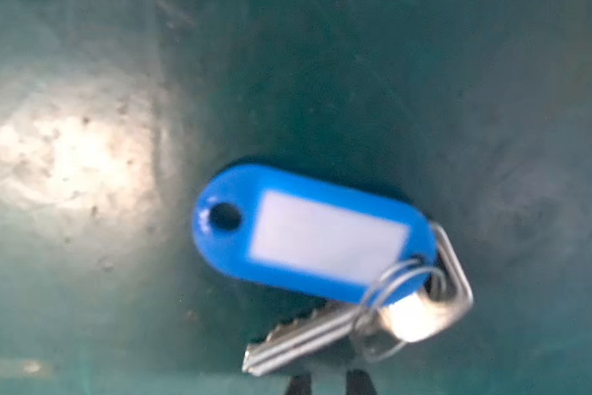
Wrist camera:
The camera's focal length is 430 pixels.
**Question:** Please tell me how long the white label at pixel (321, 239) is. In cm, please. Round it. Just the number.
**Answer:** 3

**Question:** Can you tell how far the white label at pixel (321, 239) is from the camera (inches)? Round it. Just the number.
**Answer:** 3

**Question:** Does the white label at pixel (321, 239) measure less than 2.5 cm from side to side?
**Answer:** yes

